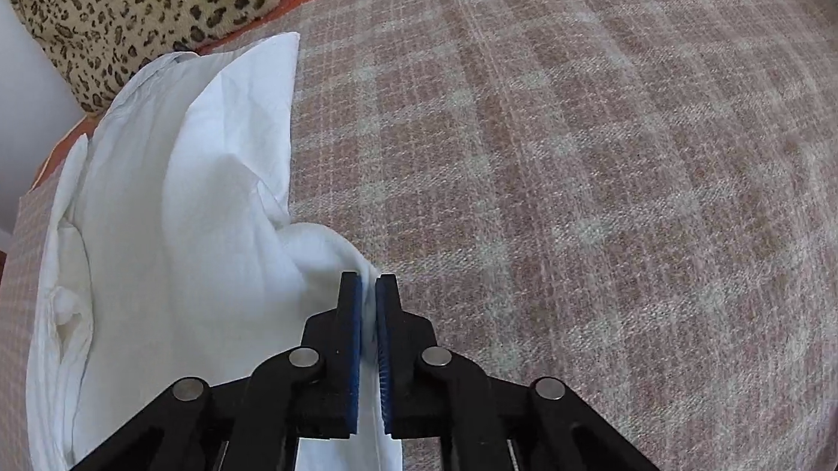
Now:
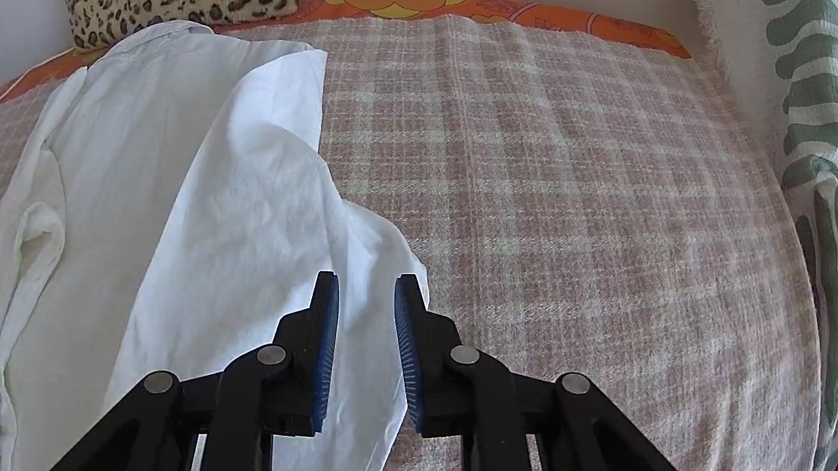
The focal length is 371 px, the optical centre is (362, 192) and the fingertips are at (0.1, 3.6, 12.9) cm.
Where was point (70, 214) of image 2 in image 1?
[95, 286]
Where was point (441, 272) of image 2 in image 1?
[498, 291]
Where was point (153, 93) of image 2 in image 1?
[148, 139]
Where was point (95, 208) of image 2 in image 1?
[115, 273]
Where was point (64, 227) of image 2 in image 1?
[90, 302]
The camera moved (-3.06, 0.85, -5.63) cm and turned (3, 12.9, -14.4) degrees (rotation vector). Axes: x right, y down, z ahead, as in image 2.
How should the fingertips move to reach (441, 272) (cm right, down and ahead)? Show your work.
Match in image 1: (498, 291)
Lens distortion: small
Corrected for the turn = (498, 291) rotated by (-3, -12.9, 14.4) degrees = (382, 327)
Shift in x = 382 − 441 = -59 px
Pixels from centre = 382 − 362 = 20 px
Depth = (focal length × move right − pixels from centre × move ahead) / shift = (371 × (-3.06) − 20 × (-5.63)) / (-59) = (-1135.26 − (-112.6)) / (-59) = -1022.66 / (-59) = 17.3 cm
Right of the camera = (x − centre x) × depth / focal length = (441 − 362) × 17.3 / 371 = 3.7 cm
Down from the camera = (y − centre y) × depth / focal length = (272 − 192) × 17.3 / 371 = 3.7 cm
Offset = (right, down, depth) − fingertips = (3.7, 3.7, 17.3) − (0.1, 3.6, 12.9) = (3.6, 0.1, 4.4) cm
Between the fingers? no
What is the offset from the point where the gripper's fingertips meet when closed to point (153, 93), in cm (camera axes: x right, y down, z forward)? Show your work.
Match in image 1: (148, 139)
Lens distortion: large, but it has little effect on this depth
Corrected for the turn = (148, 139) rotated by (-3, -12.9, 14.4) degrees = (44, 80)
Shift in x = 44 − 153 = -109 px
Pixels from centre = 44 − 362 = -318 px
Depth = (focal length × move right − pixels from centre × move ahead) / shift = (371 × (-3.06) − (-318) × (-5.63)) / (-109) = (-1135.26 − 1790.34) / (-109) = -2925.6 / (-109) = 26.8 cm
Right of the camera ≈ -17.5 cm
Down from the camera ≈ -8.4 cm
Offset = (right, down, depth) − fingertips = (-17.5, -8.4, 26.8) − (0.1, 3.6, 12.9) = (-17.6, -12.0, 13.9) cm
Between the fingers? no
